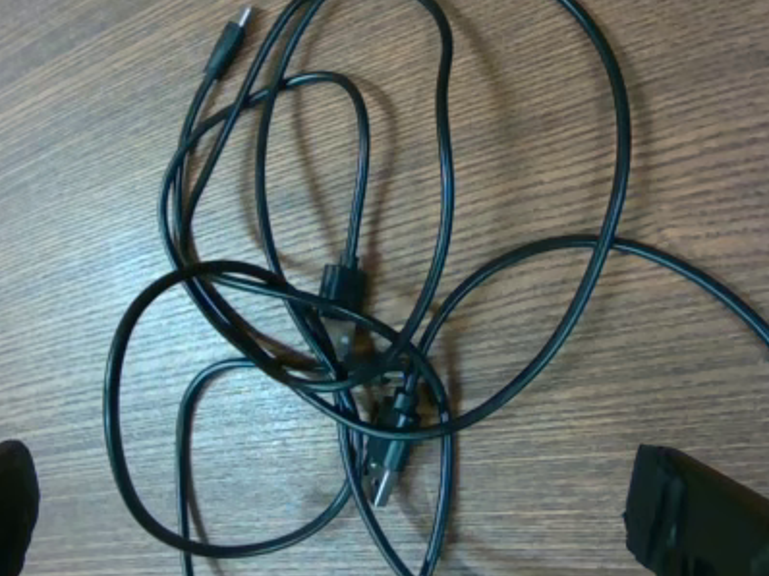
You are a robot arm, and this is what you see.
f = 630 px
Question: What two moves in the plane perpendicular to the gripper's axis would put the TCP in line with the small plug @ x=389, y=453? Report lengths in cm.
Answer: 1.4 right, then 6.0 down

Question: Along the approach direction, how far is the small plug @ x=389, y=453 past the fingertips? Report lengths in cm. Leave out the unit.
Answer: 7.0

